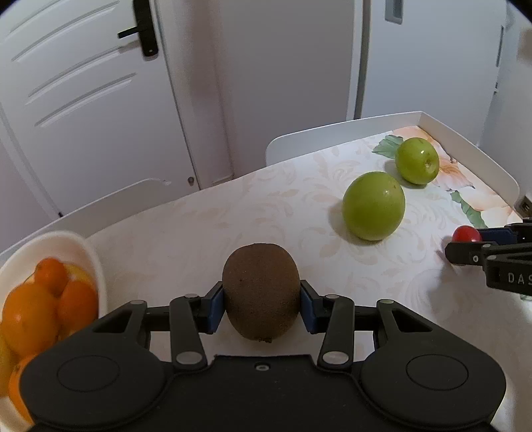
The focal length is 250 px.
> The brown kiwi less wide than 8cm? Answer yes or no.
yes
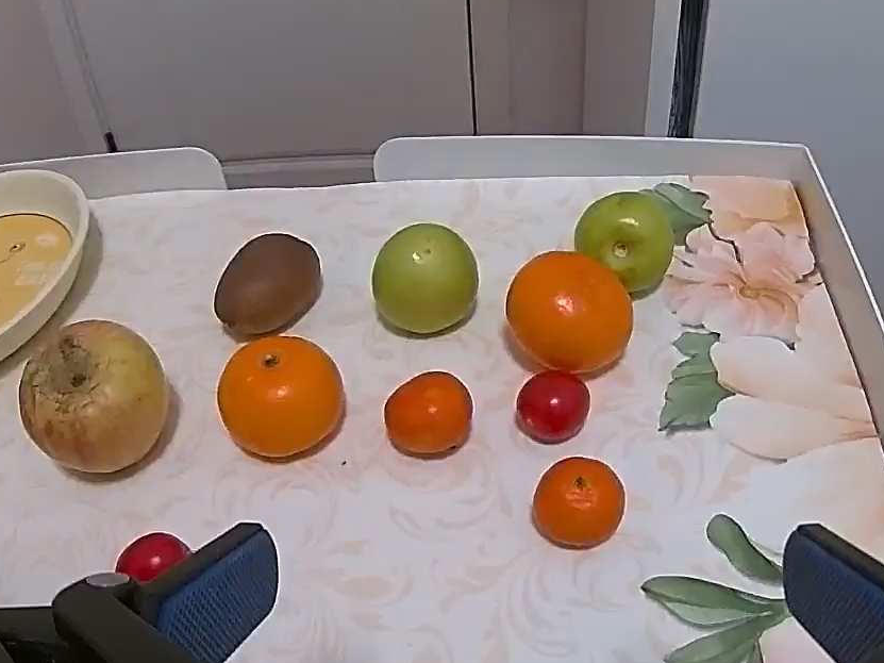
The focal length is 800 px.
> The red tomato at (553, 402) less wide than 8cm? Answer yes or no.
yes
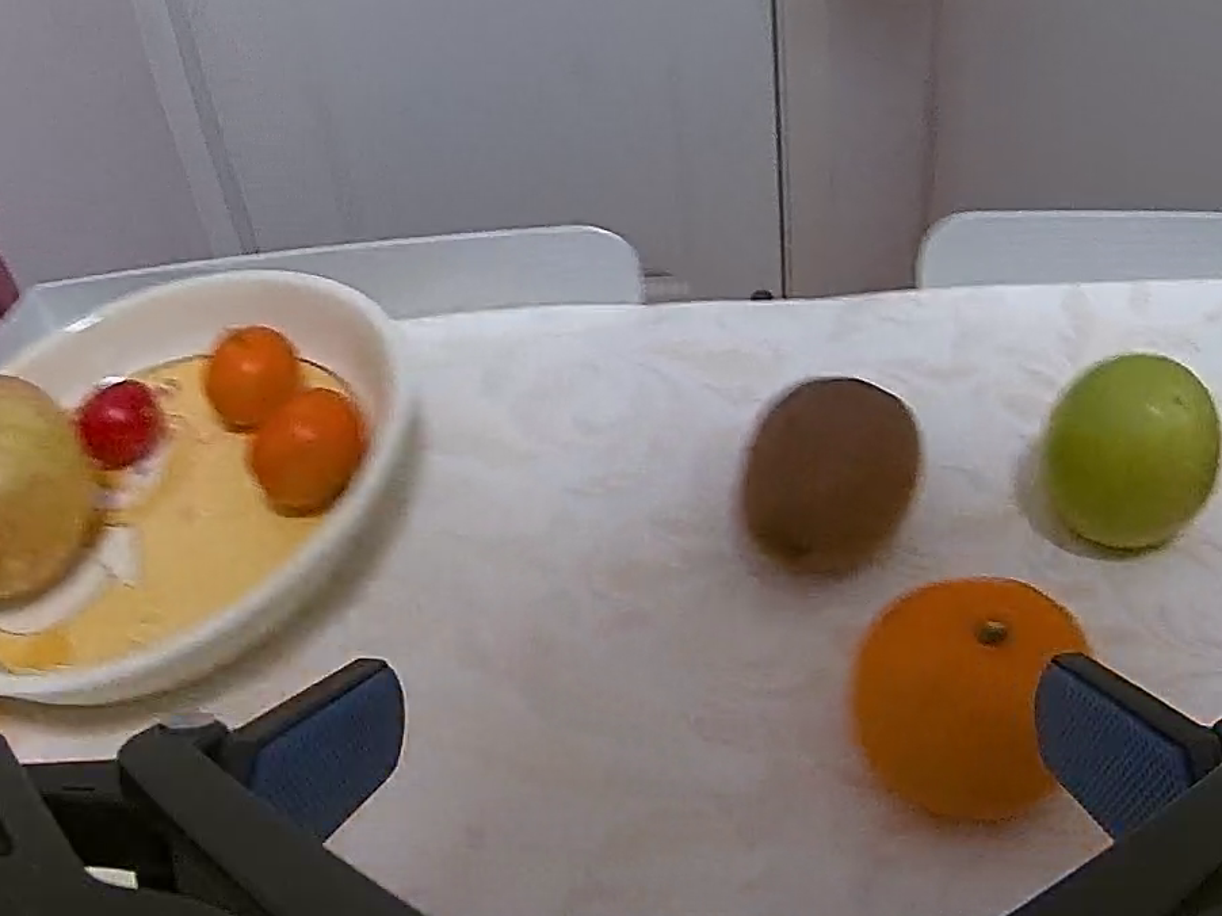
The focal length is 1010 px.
> The kiwi less wide than 11cm? Answer yes or no.
yes
